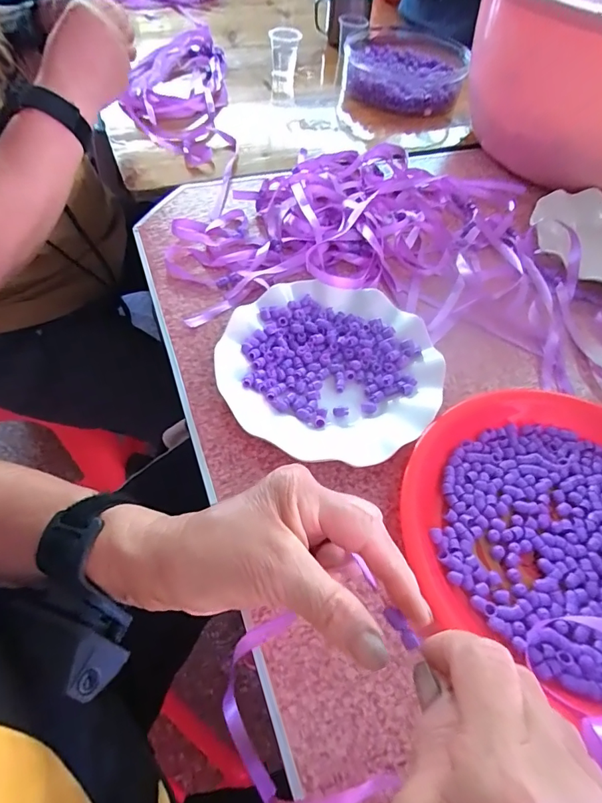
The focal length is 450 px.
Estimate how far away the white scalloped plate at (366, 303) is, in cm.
38.3
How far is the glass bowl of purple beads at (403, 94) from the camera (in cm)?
76.3
